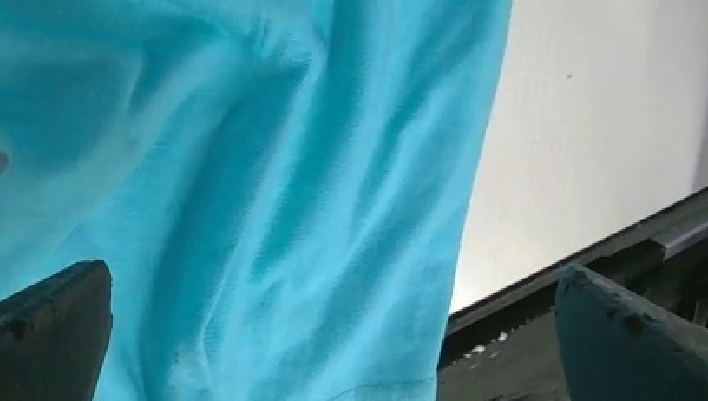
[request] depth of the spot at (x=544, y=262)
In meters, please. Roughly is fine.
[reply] Close to 0.35 meters.
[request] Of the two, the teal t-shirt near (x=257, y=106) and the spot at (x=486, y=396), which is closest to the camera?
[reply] The teal t-shirt near (x=257, y=106) is in front.
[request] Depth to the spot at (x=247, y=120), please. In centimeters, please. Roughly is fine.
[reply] 21 centimeters.
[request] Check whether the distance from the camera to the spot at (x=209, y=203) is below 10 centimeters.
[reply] no
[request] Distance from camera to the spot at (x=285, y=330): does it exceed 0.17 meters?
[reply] yes
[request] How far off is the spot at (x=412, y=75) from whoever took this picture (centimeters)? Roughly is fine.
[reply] Roughly 25 centimeters from the viewpoint.
